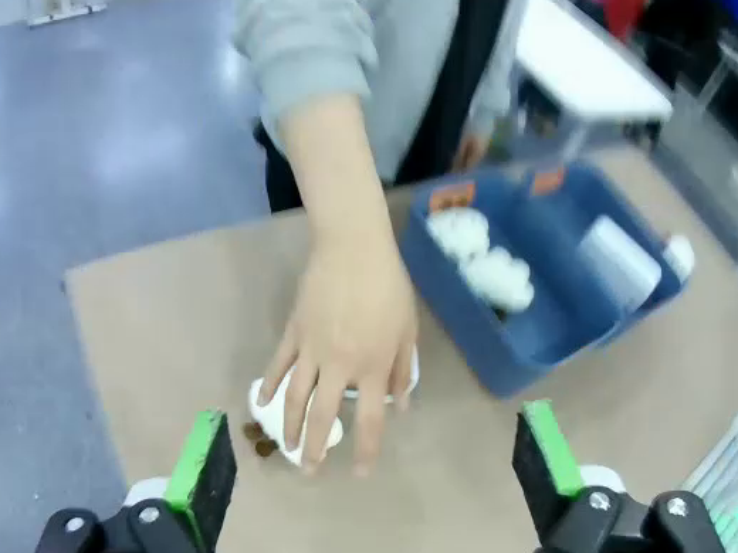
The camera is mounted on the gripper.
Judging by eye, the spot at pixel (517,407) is 61.0 cm from the camera.
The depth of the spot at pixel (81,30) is 233.5 cm.
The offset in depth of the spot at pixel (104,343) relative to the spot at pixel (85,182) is -124.4 cm.
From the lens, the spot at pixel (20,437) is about 117.7 cm away.
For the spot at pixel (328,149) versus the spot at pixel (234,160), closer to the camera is the spot at pixel (328,149).
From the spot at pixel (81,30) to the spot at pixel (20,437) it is 225.3 cm.
